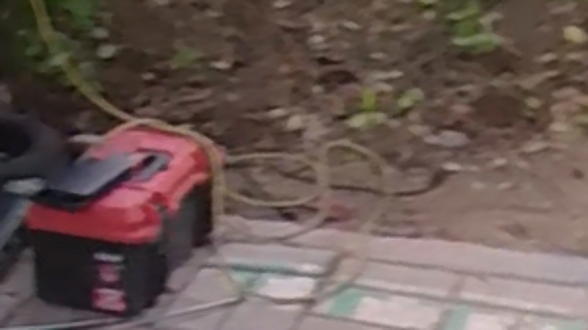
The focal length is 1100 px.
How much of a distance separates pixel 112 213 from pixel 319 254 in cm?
36.8

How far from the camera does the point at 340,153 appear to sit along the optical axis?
6.841 feet

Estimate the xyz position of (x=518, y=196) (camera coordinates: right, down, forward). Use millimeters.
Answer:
(389, 54, 1934)

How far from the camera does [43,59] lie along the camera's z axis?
1.87 m

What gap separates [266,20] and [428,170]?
20.44 inches

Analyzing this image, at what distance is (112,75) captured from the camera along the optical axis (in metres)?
2.38

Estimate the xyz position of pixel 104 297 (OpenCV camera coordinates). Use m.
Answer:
(-0.270, 0.189, 1.561)

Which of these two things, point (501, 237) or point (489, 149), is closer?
point (501, 237)

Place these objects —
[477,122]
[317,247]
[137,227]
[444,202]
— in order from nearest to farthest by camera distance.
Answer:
[137,227]
[317,247]
[444,202]
[477,122]

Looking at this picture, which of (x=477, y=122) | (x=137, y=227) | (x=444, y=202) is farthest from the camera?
(x=477, y=122)

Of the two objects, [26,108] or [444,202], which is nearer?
[444,202]

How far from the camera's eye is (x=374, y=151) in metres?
2.12

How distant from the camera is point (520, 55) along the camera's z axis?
84.32 inches

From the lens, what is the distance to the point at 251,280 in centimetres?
164.1

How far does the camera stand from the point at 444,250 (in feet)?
5.77

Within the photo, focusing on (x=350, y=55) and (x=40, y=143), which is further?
(x=350, y=55)

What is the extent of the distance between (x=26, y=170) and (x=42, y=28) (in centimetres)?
27.8

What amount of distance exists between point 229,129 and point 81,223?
29.61 inches

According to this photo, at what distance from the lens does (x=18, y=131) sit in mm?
2096

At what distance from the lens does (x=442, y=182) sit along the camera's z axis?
202.0 cm

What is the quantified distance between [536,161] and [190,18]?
82.1cm

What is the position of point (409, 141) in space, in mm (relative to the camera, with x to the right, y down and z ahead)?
(227, -47, 2183)

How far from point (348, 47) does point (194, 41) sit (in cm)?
35.4
